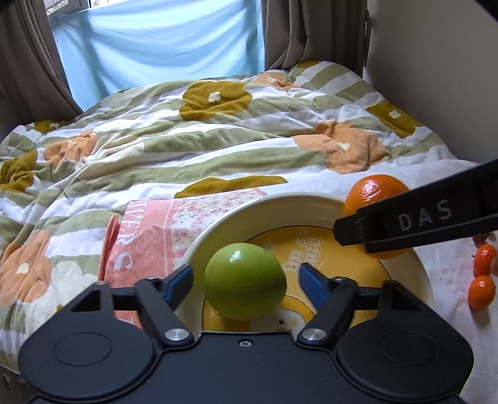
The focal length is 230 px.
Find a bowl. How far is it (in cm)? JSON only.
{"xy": [255, 218], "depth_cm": 20.1}
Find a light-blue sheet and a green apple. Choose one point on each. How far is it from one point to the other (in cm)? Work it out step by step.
Light-blue sheet: at (116, 47), depth: about 87.6 cm
Green apple: at (244, 279), depth: about 12.8 cm
Offset in the image plane: about 120.0 cm
Depth offset = 87.6 - 12.8 = 74.8 cm
Distance = sqrt(offset in the image plane^2 + depth offset^2) = sqrt(120.0^2 + 74.8^2) = 141.4 cm
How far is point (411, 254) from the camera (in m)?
0.15
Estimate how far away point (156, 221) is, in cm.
24.2
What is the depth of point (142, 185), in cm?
55.8
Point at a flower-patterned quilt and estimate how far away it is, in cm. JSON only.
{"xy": [171, 139], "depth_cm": 62.2}
